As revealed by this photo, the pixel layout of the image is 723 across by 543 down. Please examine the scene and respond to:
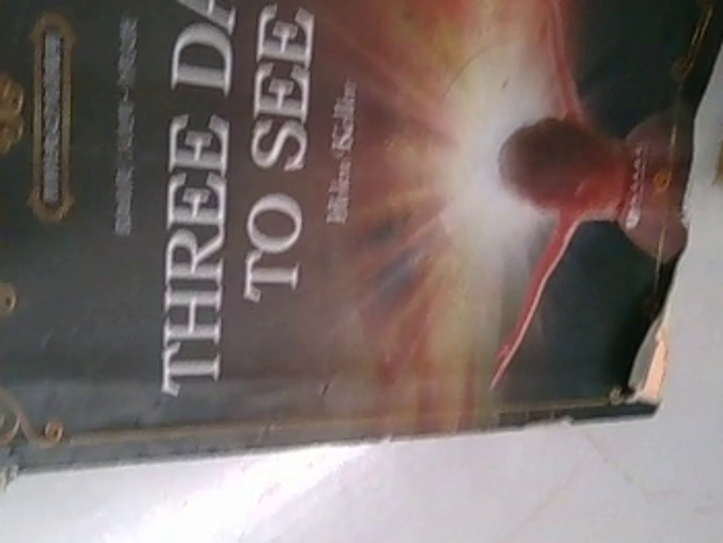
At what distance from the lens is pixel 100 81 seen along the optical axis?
16.9 cm

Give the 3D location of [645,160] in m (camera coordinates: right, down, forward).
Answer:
(0.085, -0.033, 0.251)

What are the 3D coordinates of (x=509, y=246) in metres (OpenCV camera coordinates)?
(0.041, -0.007, 0.232)

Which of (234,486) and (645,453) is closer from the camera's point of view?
(234,486)

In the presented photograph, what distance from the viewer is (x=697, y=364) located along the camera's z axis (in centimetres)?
28.3

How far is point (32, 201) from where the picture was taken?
163 millimetres

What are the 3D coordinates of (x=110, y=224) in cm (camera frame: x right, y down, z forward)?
(-5.3, -1.0, 17.2)

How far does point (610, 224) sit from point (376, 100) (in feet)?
0.286

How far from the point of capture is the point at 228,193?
0.610 ft

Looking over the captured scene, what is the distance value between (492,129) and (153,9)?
94mm

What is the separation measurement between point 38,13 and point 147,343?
2.77 inches

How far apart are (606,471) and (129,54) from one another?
19.2 centimetres

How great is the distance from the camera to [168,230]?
0.179 meters

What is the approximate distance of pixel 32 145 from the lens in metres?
0.163

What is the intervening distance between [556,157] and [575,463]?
9.6 centimetres

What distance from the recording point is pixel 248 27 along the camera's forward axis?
18.4 centimetres

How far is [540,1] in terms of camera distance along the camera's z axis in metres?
0.222

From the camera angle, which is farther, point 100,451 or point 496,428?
point 496,428

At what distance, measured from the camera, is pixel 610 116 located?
24.1 centimetres

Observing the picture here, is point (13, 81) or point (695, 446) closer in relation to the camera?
point (13, 81)
